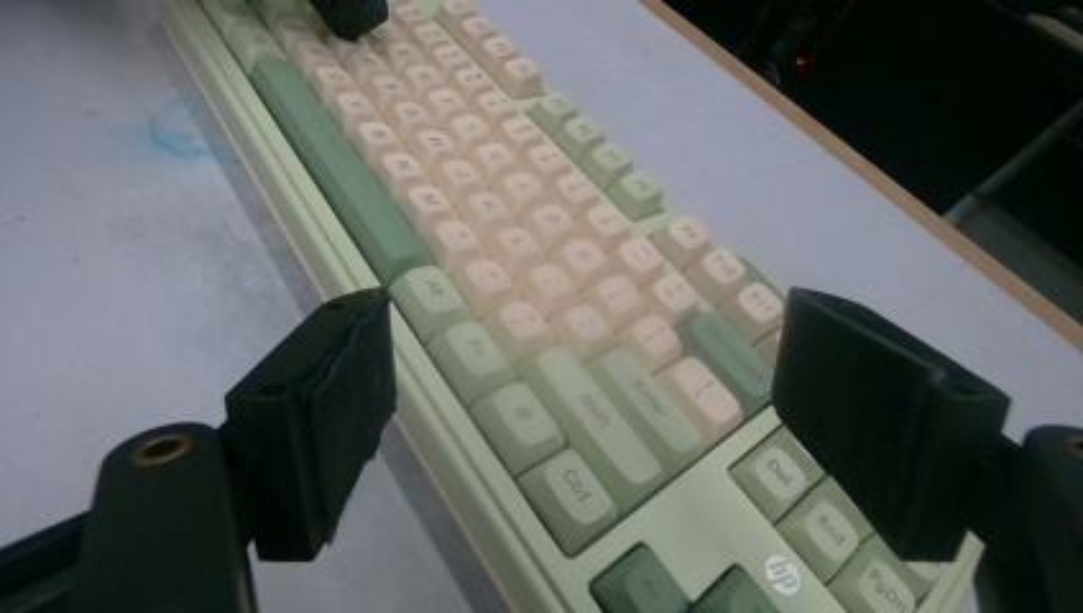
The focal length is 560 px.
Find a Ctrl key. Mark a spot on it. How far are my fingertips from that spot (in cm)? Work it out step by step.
Where the fingertips would meet: at (584, 338), depth ≈ 11.2 cm
Ctrl key: at (570, 499), depth ≈ 13.8 cm
Ahead = object depth − fingertip depth = 13.8 − 11.2 = 2.6 cm
Right of the fingertips ≈ -0.1 cm
Down from the fingertips ≈ 4.1 cm
Distance = √(ahead² + right² + down²) = √(2.6² + (-0.1)² + 4.1²) = 4.9 cm
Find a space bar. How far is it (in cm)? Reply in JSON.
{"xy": [374, 223], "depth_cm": 17.8}
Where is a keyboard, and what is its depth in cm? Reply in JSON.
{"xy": [642, 499], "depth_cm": 14.9}
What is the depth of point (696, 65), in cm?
44.5
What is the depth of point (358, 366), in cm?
8.3
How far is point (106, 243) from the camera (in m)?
0.174
